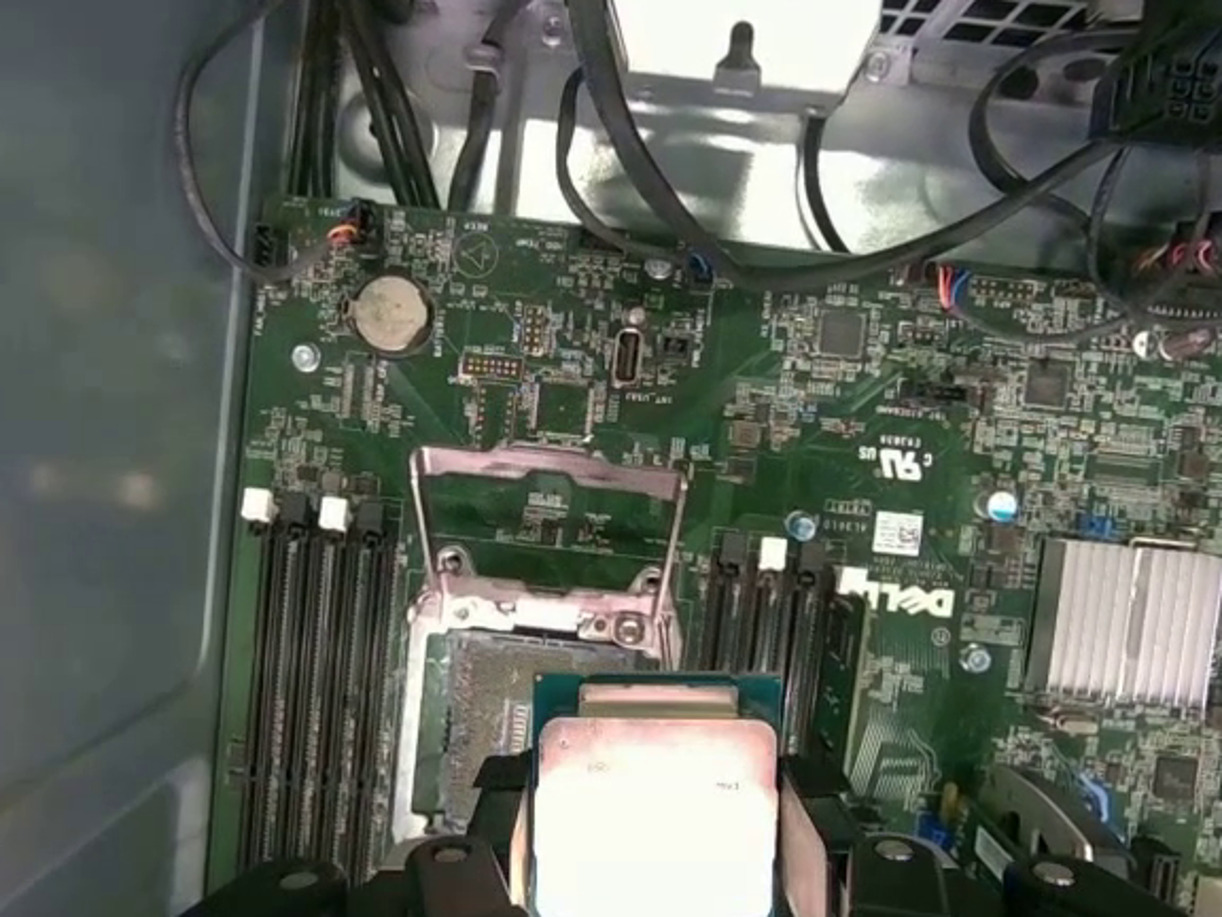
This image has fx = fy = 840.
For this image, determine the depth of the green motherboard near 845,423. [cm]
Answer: 23 centimeters
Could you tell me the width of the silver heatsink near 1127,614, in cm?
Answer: 5 centimeters
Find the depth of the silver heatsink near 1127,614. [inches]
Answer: 9 inches
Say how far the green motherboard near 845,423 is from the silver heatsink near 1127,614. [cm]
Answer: 9 centimeters
